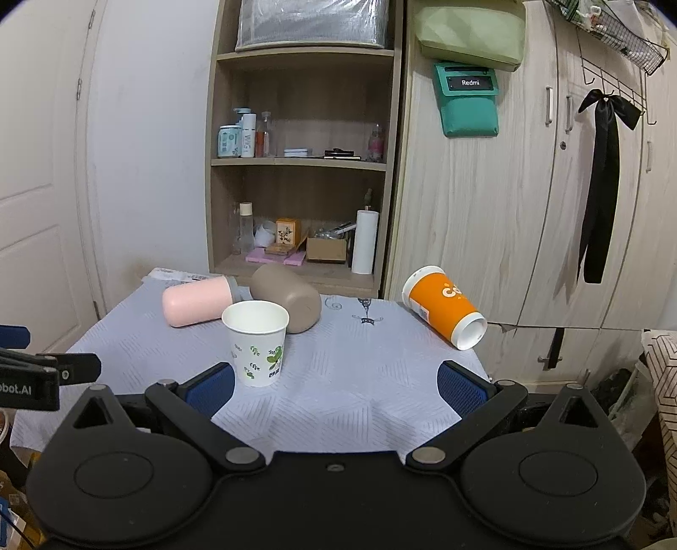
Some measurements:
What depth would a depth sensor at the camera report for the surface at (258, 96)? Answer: Approx. 34.8 in
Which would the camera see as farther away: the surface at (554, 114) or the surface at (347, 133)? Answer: The surface at (347, 133)
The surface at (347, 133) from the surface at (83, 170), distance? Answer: Approx. 47.1 in
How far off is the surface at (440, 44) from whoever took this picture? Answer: Approx. 17.7 in
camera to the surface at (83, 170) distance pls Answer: Approx. 39.8 in
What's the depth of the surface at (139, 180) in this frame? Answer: Approx. 43.4 in
